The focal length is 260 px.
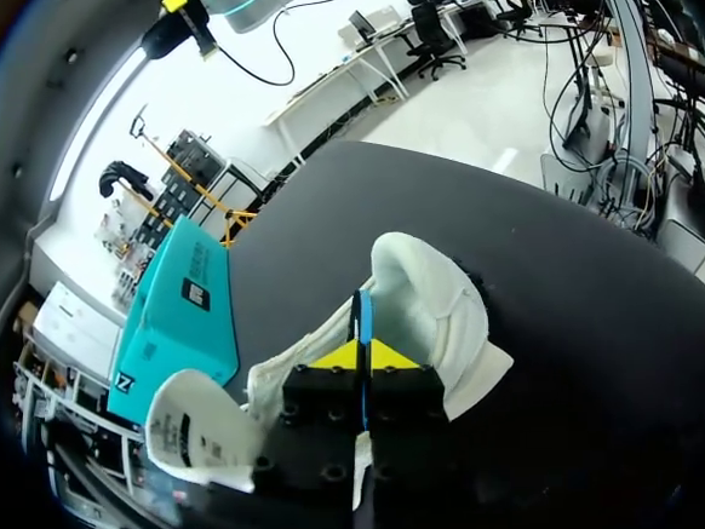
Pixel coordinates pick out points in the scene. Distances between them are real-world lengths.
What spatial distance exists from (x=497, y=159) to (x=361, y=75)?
2.394 metres

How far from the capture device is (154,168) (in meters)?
2.018

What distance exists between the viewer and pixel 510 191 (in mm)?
218

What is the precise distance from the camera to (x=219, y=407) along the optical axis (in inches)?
4.43

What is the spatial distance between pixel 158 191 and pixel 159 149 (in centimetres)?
51.0

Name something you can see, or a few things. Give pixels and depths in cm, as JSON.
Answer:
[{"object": "thin blue insole", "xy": [362, 317], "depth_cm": 12.4}]

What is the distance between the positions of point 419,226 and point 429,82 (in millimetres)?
3044

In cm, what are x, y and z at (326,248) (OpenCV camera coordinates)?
(-3.6, -2.2, 34.9)

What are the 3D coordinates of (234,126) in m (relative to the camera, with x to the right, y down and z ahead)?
(-1.327, -1.507, 2.312)

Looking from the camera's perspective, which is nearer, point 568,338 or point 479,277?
point 568,338

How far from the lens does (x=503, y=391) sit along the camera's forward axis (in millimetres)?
138

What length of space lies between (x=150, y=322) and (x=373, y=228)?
30.9 centimetres

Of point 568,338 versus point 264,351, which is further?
point 264,351

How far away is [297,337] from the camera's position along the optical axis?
28.8 cm

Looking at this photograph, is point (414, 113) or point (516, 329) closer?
point (516, 329)

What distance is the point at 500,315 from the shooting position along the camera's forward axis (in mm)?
170

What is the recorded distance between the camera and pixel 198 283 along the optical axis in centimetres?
39.2

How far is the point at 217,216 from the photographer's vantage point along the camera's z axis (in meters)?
2.734
